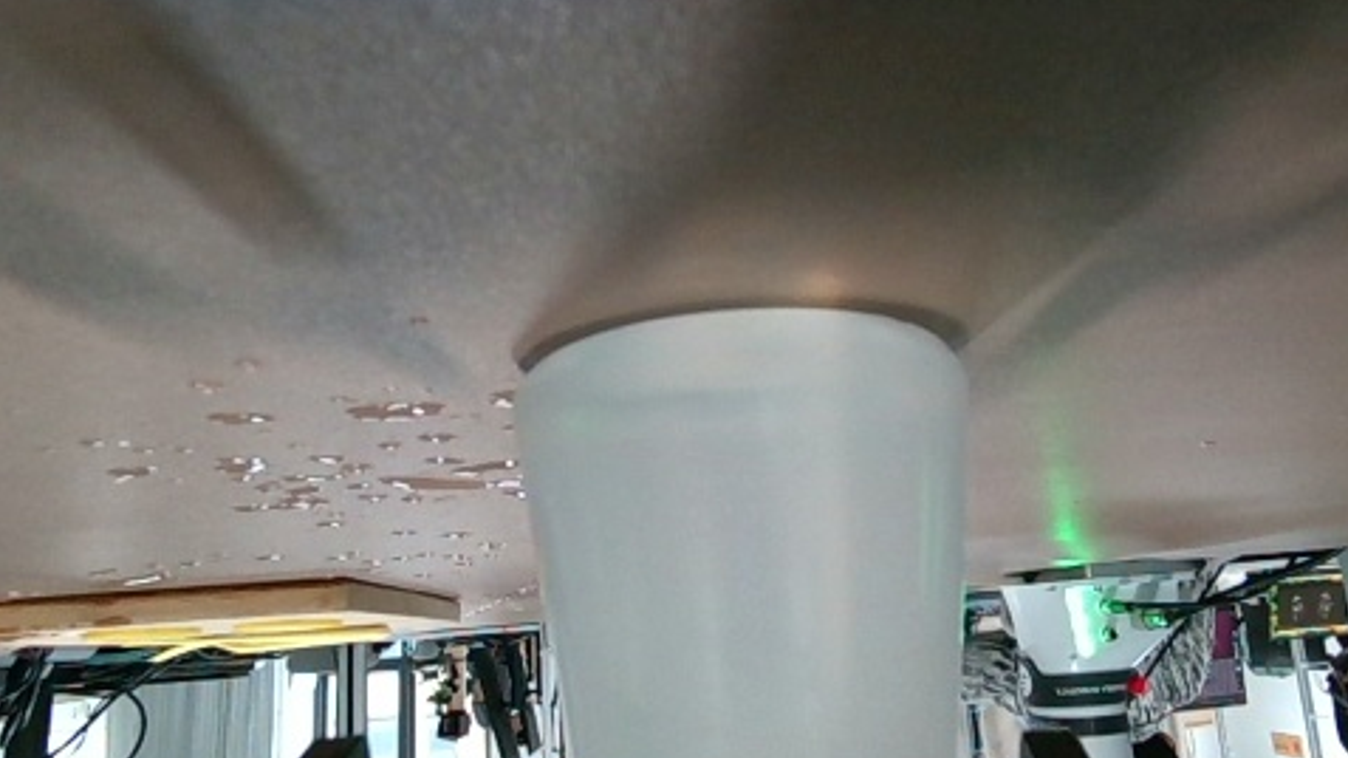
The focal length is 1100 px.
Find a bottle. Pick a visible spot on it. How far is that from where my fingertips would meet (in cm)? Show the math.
Where the fingertips would meet: at (700, 745), depth: about 16.4 cm
Bottle: at (753, 654), depth: about 14.0 cm
Ahead = object depth - fingertip depth = 14.0 - 16.4 = -2.4 cm
Right of the fingertips: about 0.8 cm
Down from the fingertips: about -2.0 cm
Total distance = sqrt(ahead^2 + right^2 + down^2) = sqrt((-2.4)^2 + 0.8^2 + (-2.0)^2) = 3.2 cm
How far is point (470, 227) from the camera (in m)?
0.11
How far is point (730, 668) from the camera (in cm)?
14.0
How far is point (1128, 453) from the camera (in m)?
0.32
